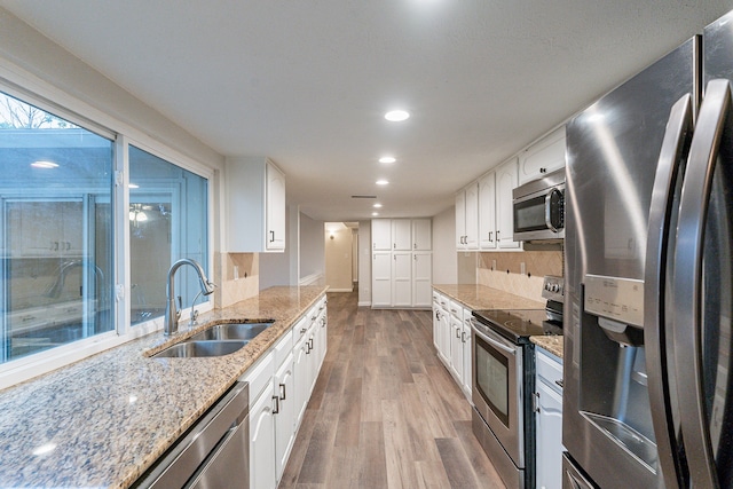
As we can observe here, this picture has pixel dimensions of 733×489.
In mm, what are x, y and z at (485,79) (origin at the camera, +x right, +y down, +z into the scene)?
(573, -797, 1578)

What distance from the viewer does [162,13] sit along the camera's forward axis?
112cm

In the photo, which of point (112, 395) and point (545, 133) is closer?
point (112, 395)

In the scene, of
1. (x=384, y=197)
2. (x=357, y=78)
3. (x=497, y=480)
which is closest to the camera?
(x=357, y=78)

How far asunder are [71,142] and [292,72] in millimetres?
1106

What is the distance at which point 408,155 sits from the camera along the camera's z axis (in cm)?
283

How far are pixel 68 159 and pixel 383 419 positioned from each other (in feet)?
8.74

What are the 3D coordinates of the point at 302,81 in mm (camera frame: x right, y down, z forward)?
(-307, -785, 1576)

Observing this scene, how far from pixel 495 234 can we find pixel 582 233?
7.63 ft

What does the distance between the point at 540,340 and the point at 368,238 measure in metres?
6.78

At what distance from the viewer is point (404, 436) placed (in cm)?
244

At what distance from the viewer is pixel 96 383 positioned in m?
1.24

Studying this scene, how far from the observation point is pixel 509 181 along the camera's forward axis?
9.50 ft

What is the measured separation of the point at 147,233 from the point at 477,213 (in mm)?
3066

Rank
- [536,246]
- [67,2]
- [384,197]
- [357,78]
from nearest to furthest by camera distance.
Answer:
[67,2] < [357,78] < [536,246] < [384,197]

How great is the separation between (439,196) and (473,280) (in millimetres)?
2111

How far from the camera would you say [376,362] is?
160 inches

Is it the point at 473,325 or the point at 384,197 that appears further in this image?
the point at 384,197

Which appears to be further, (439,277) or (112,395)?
(439,277)

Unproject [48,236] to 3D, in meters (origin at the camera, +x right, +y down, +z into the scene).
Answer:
(-1.39, -0.03, 1.43)

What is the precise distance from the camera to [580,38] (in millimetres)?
1281

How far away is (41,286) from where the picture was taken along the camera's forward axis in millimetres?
1394

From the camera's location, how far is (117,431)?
893 mm
